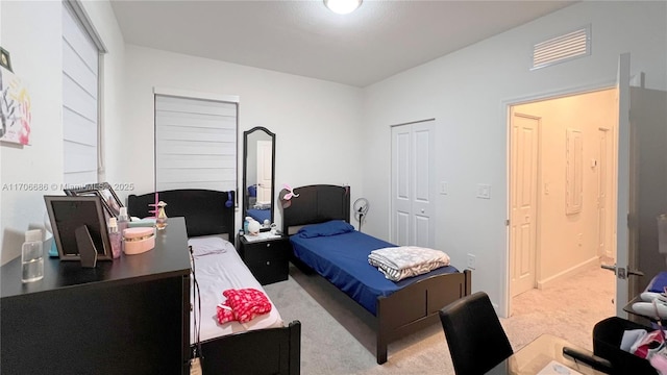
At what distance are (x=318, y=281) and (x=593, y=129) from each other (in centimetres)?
439

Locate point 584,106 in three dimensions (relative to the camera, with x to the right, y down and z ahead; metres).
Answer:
(3.40, -1.10, 3.86)

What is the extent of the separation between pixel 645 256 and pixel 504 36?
6.92 ft

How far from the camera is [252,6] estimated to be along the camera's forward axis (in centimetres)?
228

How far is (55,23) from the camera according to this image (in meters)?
1.23

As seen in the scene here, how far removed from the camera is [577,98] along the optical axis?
3799mm

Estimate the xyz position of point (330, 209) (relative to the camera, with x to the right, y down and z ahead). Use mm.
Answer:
(-39, 335, 4262)

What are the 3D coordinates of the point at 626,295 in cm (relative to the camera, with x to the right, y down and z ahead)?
(160, 59, 155)

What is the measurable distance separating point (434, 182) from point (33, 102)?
3366mm

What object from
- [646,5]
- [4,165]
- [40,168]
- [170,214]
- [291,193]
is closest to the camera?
[4,165]

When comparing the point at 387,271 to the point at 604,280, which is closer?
the point at 387,271

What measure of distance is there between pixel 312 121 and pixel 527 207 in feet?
9.72

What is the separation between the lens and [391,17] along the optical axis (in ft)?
8.00

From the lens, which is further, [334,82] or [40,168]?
[334,82]

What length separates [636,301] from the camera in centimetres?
135

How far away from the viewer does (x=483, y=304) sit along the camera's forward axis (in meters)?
1.42

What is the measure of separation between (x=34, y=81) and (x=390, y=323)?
234cm

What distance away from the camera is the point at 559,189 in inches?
143

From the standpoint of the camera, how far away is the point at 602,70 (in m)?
2.13

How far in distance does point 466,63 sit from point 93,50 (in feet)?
10.8

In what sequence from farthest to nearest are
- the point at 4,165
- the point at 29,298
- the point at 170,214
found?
the point at 170,214, the point at 4,165, the point at 29,298

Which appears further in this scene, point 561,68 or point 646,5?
point 561,68

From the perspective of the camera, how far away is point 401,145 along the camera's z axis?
395cm
